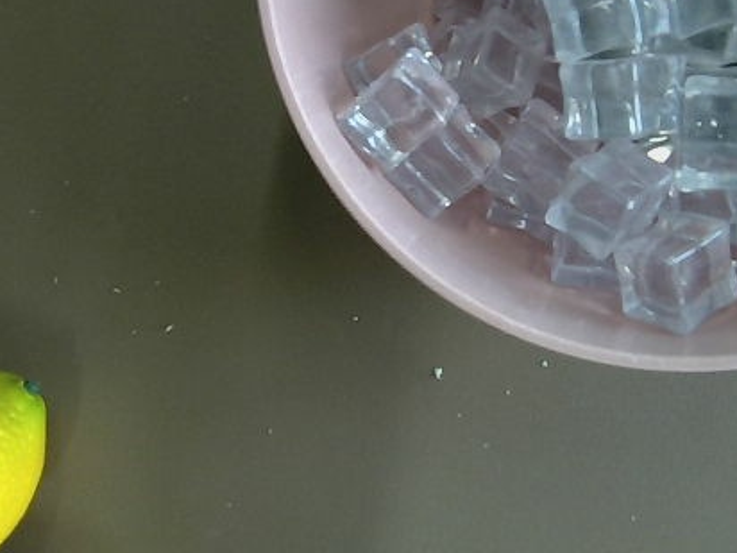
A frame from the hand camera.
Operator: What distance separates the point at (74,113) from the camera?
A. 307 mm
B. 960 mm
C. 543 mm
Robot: A.
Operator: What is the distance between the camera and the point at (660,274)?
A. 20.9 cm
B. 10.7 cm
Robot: A.
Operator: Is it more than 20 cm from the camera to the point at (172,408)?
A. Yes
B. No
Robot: A.
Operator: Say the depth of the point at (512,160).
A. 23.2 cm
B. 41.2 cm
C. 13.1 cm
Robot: A.
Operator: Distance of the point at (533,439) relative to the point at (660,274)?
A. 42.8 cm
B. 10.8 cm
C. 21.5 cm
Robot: B.
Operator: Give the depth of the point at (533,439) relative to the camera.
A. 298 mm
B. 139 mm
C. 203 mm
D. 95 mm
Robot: A.
